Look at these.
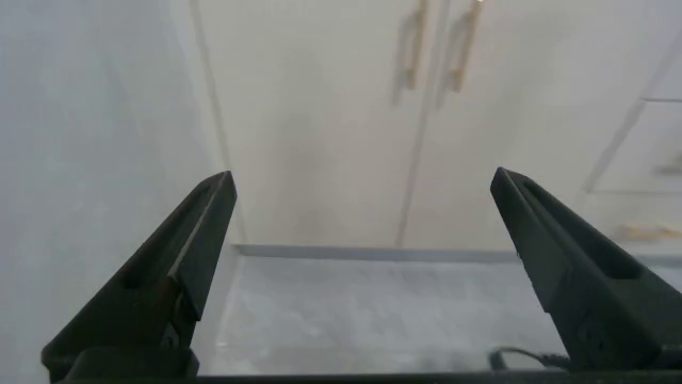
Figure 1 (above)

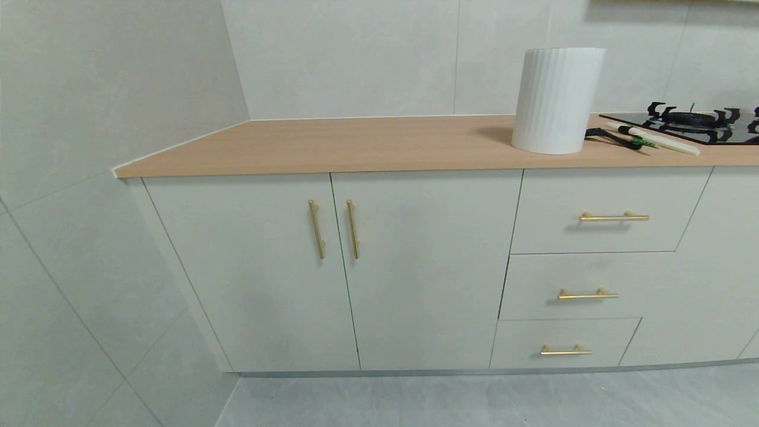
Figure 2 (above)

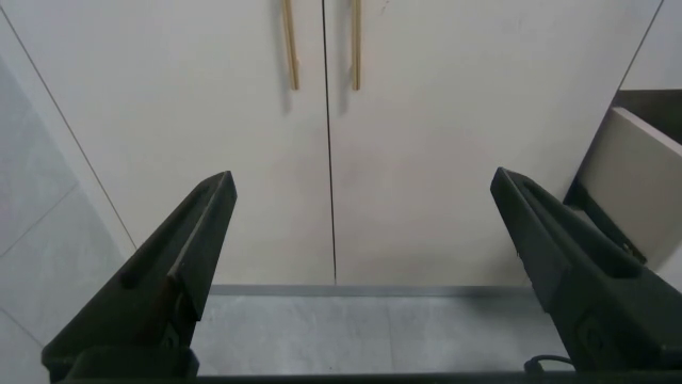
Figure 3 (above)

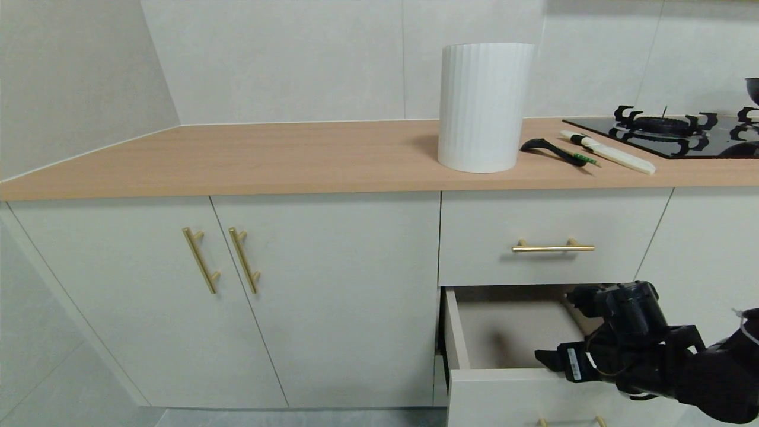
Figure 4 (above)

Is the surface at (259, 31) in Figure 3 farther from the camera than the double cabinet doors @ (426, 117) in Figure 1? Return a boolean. false
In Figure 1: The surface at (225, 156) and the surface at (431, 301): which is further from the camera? surface at (431, 301)
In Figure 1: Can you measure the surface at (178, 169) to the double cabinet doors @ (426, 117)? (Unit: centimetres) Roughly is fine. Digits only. 45
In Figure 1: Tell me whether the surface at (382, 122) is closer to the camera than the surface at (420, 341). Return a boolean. true
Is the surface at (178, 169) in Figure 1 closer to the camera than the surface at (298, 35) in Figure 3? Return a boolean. false
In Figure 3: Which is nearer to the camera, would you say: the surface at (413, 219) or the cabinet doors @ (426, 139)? cabinet doors @ (426, 139)
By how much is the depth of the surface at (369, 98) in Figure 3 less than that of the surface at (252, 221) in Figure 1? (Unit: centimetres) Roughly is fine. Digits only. 35
